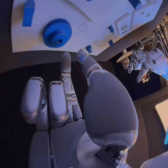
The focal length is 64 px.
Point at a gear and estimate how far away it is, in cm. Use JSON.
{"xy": [57, 33], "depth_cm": 9.7}
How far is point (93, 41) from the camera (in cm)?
21.9
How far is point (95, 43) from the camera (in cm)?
23.4
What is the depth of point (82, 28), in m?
0.137
